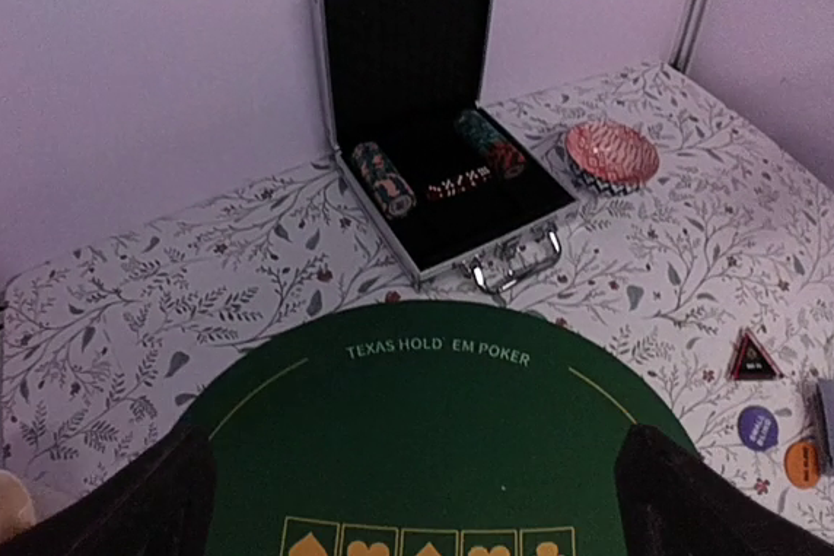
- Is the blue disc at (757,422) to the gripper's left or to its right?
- right
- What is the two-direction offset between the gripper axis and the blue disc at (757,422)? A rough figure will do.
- 0.32 metres right, 0.25 metres down
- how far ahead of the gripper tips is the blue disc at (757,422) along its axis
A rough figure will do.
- about 0.18 metres
